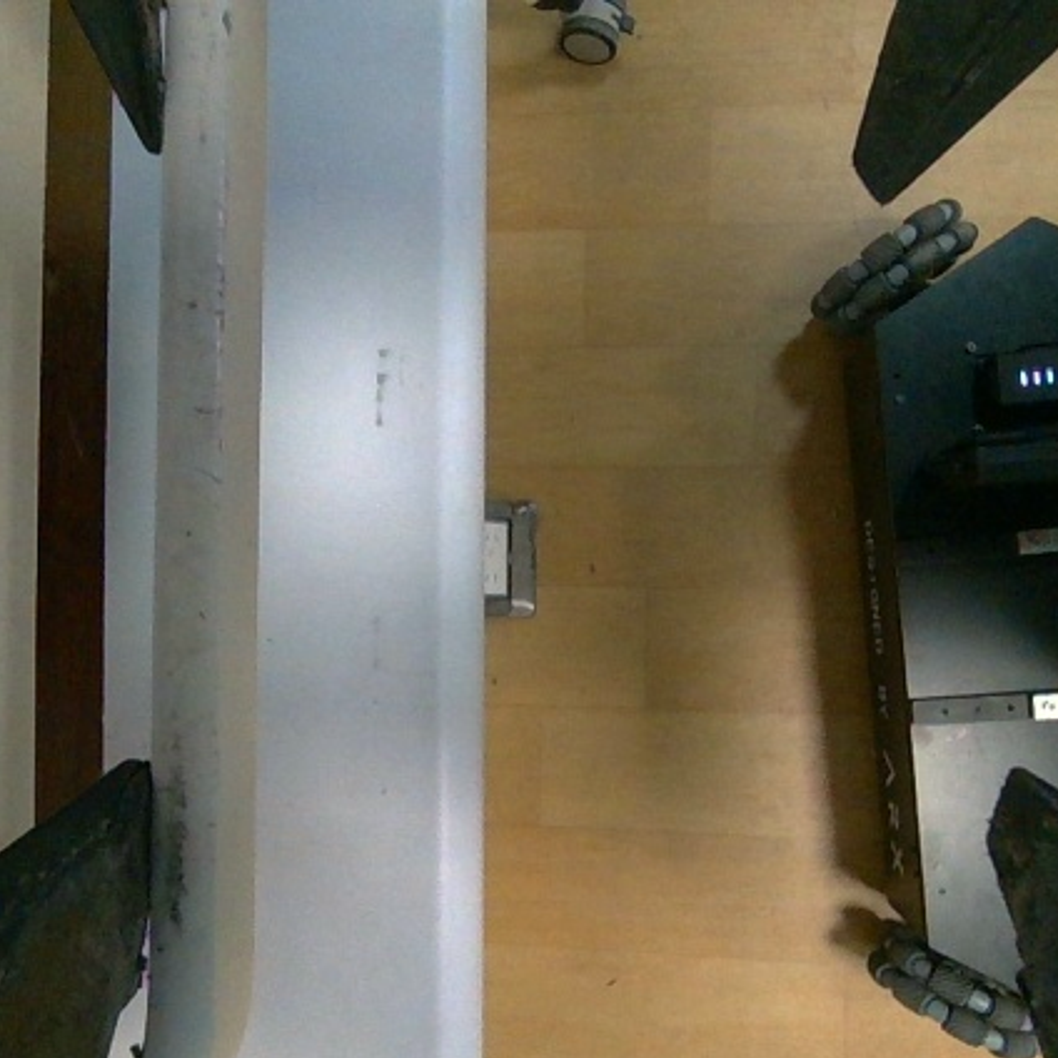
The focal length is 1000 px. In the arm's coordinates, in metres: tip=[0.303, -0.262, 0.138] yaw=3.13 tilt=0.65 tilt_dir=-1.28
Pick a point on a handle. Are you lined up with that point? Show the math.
Handle: at (210, 627)
Spot straight below the gripper: (672, 725)
Gap right in the image: about -0.031 m
Gap up in the image: about 0.019 m
Image right, in the arm's axes = (cos(yaw), sin(yaw)) = (cos(3.13), sin(3.13)) = (-1.000, 0.012)
Image up, in the arm's axes = (-sin(yaw), cos(yaw)) = (-0.012, -1.000)
Move = gap right * image right + gap up * image up = -0.031 * (-1.000, 0.012) + 0.019 * (-0.012, -1.000) = (0.031, -0.019) m
New position = tip + move = (0.303, -0.262) + (0.031, -0.019) = (0.334, -0.281) m
Distance to move = sqrt(0.031^2 + (-0.019)^2) = 0.036 m
Lined up (within 0.02 m)? 0.036 >= 0.02, so no
